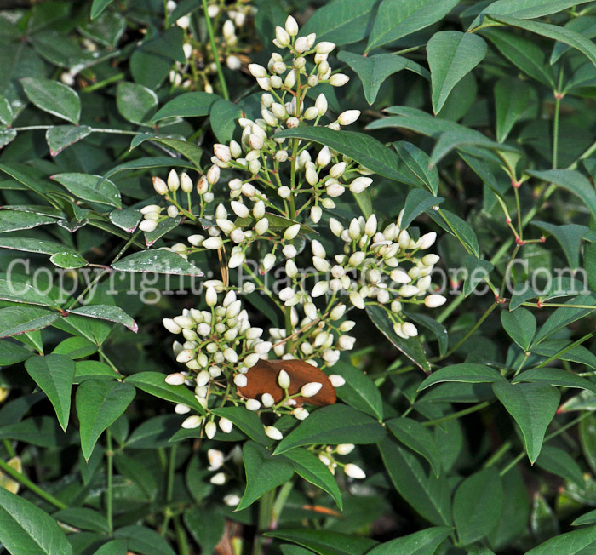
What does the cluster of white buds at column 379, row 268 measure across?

3.7 cm

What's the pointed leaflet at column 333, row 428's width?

1.4 cm

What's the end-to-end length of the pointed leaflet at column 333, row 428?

3.6 cm

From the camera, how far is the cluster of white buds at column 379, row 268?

35.7 cm

